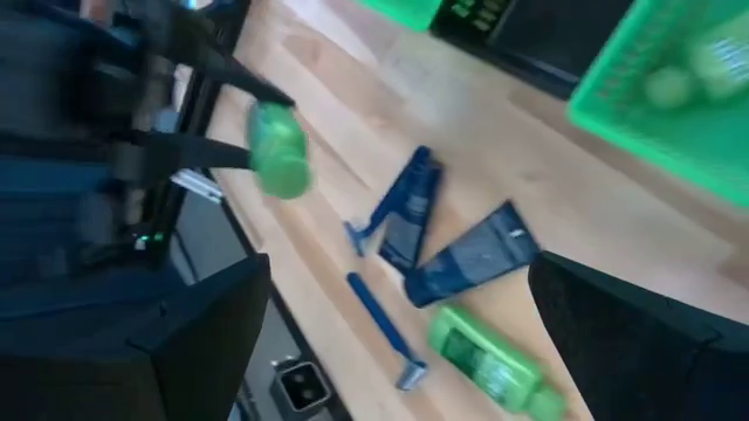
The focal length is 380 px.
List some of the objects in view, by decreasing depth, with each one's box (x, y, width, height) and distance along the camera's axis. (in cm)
- dark blue tube: [405, 201, 136, 107]; 26.3 cm
- black tray: [431, 0, 201, 99]; 25.0 cm
- green plastic basket: [569, 0, 180, 207]; 19.6 cm

